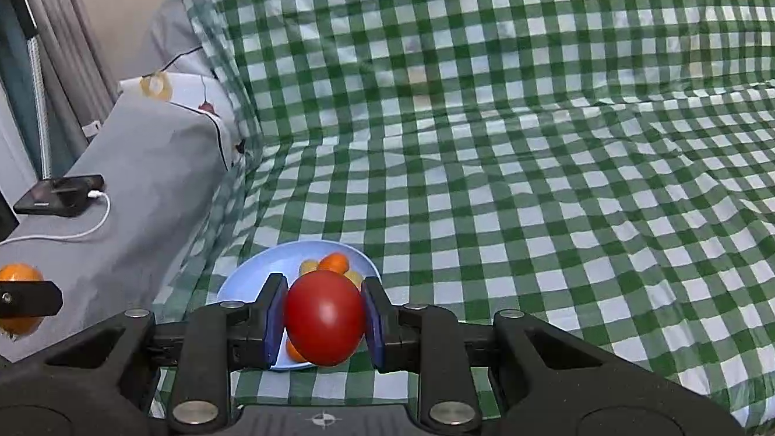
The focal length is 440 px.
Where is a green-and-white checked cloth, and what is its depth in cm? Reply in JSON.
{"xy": [531, 94], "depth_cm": 76.1}
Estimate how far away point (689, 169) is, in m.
0.490
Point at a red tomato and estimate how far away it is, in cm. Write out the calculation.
Location: (323, 312)
Edges: (314, 271), (335, 365)
Apparent span = √((335 - 314)² + (365 - 271)²) = 96 px
Actual span ≈ 3.0 cm
Distance = focal length × actual span / apparent span = 440 × 3.0 / 96 = 13.8 cm
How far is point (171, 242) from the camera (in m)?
0.609
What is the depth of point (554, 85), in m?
0.743
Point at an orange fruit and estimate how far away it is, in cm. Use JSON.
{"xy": [16, 326], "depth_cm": 18.0}
